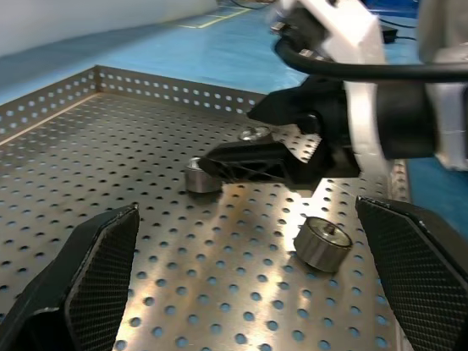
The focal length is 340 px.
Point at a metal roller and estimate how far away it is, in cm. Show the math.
Pixel: (322, 244)
Edges: (300, 231), (343, 258)
Apparent size = √((343 − 300)² + (258 − 231)²) = 51 px
True size ≈ 3.5 cm
Depth = focal length × true size ÷ apparent size = 340 × 3.5 ÷ 51 = 23.3 cm
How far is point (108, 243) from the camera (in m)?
0.078
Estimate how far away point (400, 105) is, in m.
0.167
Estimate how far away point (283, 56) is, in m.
0.157
